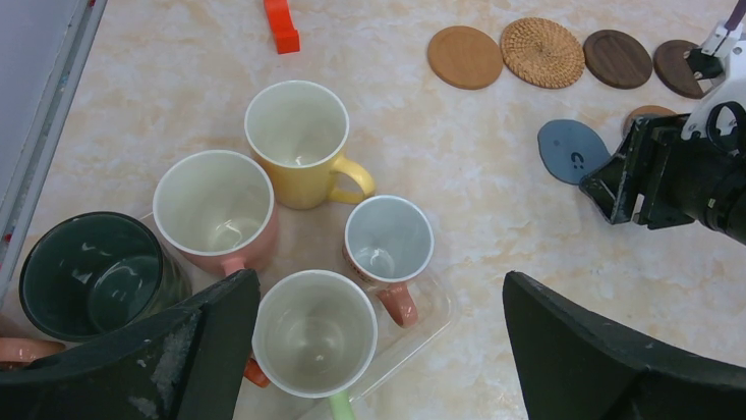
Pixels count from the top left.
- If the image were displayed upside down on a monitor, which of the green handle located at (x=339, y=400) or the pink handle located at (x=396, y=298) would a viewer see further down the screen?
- the pink handle
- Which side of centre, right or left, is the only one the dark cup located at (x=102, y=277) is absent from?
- right
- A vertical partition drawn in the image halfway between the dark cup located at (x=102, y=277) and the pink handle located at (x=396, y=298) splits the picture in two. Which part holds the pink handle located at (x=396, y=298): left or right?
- right
